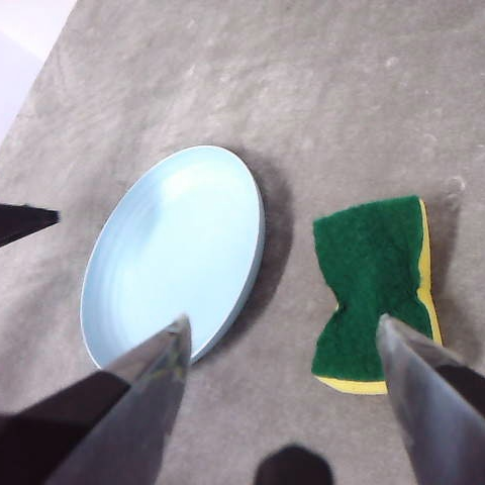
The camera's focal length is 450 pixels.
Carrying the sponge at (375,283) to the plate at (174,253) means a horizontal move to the left in the frame.
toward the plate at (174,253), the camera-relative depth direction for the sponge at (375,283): farther
